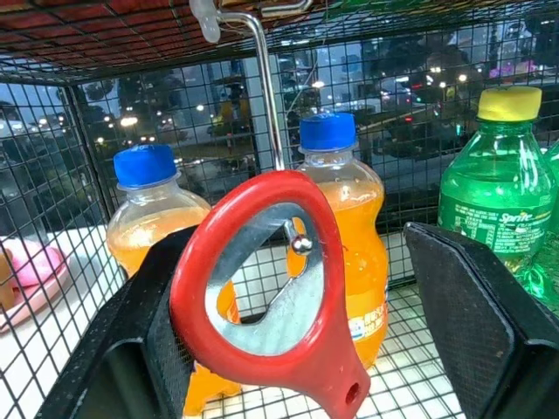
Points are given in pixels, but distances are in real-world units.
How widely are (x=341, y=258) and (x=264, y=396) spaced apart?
18.6cm

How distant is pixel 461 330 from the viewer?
73 mm

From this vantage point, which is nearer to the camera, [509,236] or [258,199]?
[258,199]

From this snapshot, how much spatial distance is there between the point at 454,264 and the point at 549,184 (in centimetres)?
16.6

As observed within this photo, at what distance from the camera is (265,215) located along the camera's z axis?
74 mm

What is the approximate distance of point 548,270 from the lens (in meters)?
0.22

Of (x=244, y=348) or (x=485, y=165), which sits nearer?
(x=244, y=348)

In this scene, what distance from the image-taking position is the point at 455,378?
0.251ft

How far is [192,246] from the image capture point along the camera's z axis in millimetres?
64

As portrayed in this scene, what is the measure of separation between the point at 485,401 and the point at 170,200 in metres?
0.16

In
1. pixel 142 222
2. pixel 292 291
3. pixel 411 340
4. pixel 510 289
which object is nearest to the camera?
pixel 510 289

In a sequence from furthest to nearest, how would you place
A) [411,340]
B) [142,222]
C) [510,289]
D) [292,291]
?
[411,340] → [142,222] → [292,291] → [510,289]

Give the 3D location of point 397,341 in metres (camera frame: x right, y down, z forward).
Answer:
(0.088, 0.098, 0.254)

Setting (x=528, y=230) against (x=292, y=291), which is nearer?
(x=292, y=291)

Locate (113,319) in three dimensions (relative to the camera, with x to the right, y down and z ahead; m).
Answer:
(-0.030, 0.020, 0.062)

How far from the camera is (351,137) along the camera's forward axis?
7.42 inches

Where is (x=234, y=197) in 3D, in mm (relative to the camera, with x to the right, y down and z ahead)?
(-9, -2, 68)

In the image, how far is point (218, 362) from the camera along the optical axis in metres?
0.07

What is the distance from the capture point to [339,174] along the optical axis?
0.624 feet

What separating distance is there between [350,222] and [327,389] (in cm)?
10.8

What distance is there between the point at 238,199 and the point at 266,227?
0.01 metres

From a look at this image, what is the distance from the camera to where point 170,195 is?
7.24 inches

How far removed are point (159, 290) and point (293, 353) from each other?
3.4 cm
